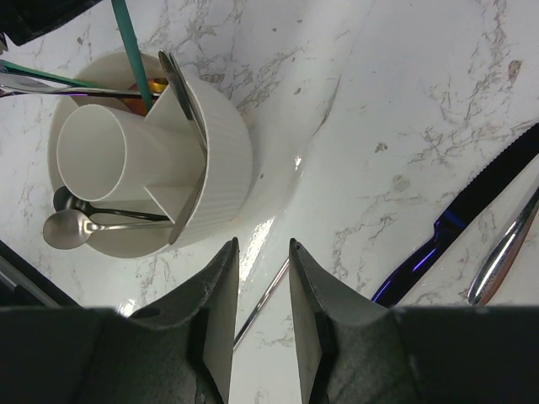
[INFO] the silver utensil located at (489, 278) offset left or right: Right: 163 mm
[INFO] camera depth of the silver utensil located at (489, 278): 236 mm
